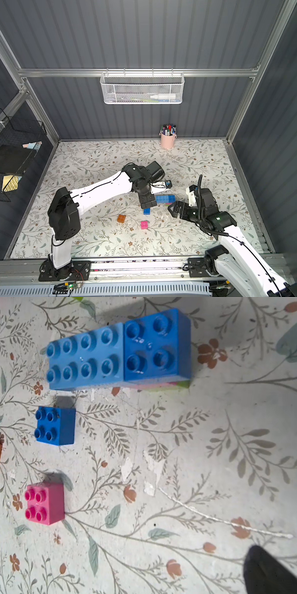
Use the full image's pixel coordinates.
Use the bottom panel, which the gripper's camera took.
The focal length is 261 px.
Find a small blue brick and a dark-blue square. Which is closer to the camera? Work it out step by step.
Small blue brick: pixel (55, 425), depth ≈ 23.4 cm
Dark-blue square: pixel (156, 344), depth ≈ 13.5 cm
Comparison: 13.5 < 23.4
Answer: dark-blue square
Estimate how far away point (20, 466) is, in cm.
29.3
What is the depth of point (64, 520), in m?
0.250
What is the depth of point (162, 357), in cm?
13.3
